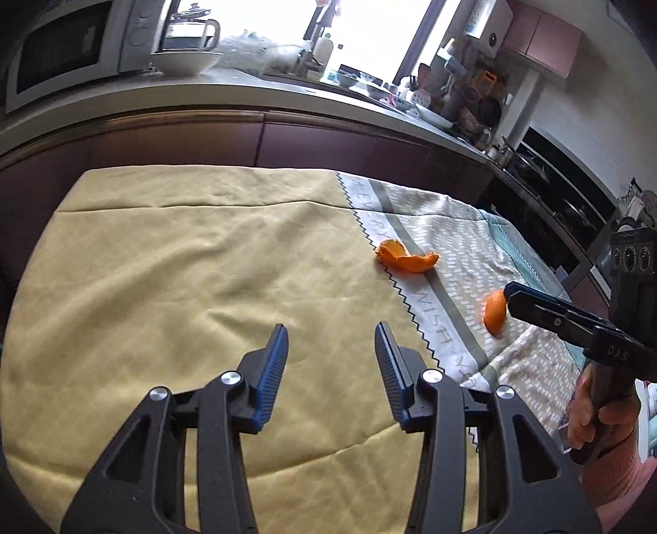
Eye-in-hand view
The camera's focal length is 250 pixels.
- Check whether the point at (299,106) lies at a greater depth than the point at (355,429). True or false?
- true
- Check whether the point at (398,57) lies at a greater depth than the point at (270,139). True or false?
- true
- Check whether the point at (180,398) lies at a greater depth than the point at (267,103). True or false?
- false
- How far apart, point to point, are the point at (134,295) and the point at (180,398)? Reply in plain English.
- The distance from the point at (134,295) to the point at (180,398) is 110 mm.
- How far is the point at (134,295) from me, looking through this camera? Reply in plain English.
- The point at (134,295) sits 134 mm from the camera.
